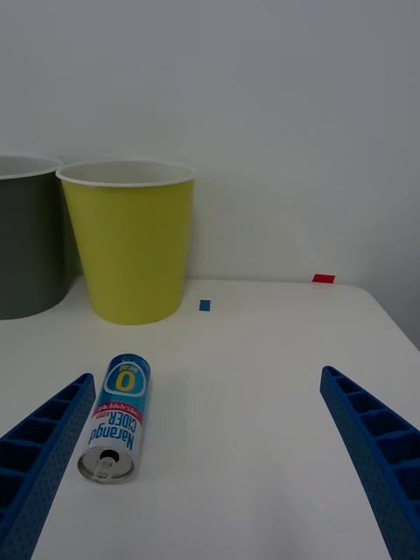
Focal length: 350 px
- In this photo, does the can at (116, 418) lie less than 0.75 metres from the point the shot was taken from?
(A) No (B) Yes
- B
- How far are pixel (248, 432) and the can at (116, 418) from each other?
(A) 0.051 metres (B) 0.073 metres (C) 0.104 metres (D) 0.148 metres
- D
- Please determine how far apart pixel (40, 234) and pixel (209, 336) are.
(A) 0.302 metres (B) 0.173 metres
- A
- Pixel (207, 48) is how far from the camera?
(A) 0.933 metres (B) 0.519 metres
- B
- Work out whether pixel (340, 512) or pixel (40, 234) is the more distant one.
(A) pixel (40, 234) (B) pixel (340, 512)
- A
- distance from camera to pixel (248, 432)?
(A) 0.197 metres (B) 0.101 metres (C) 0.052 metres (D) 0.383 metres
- D
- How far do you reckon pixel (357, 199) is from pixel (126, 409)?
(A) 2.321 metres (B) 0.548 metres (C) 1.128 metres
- B
